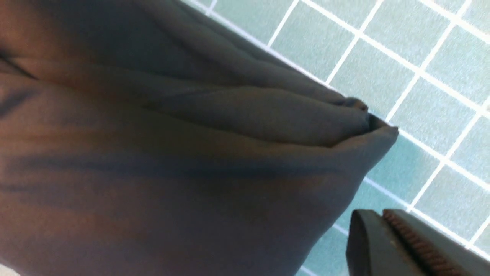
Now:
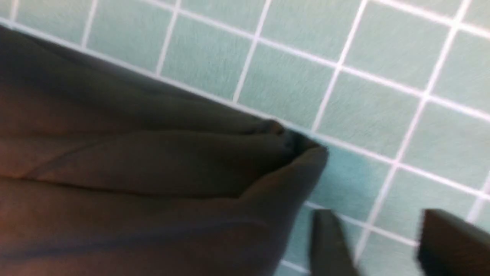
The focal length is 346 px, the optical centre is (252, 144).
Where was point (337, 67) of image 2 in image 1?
[418, 72]
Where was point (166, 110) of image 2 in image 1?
[271, 76]
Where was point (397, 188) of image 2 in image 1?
[441, 180]
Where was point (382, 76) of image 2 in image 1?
[451, 87]
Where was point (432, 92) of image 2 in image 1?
[487, 109]
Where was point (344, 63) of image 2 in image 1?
[425, 70]
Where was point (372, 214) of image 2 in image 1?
[416, 197]
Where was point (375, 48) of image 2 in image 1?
[452, 64]
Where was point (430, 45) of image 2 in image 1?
out of view
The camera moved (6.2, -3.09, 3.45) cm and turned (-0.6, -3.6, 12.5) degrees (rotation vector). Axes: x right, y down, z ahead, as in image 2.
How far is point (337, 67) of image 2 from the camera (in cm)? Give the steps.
In image 1: (418, 72)
Lens distortion: small
Without the rotation = (418, 72) rotated by (0.6, 3.6, -12.5) degrees = (425, 28)
Shift in x = 425 - 337 = 88 px
Pixels from centre = 425 - 252 = 173 px
Depth = (focal length × move right - pixels from centre × move ahead) / shift = (346 × 6.2 - 173 × 3.45) / 88 = (2145.2 - 596.85) / 88 = 1548.35 / 88 = 17.6 cm
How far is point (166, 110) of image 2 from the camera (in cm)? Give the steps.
In image 1: (271, 76)
Lens distortion: small
Without the rotation = (271, 76) rotated by (0.6, 3.6, -12.5) degrees = (277, 67)
Shift in x = 277 - 166 = 111 px
Pixels from centre = 277 - 252 = 25 px
Depth = (focal length × move right - pixels from centre × move ahead) / shift = (346 × 6.2 - 25 × 3.45) / 111 = (2145.2 - 86.25) / 111 = 2058.95 / 111 = 18.5 cm
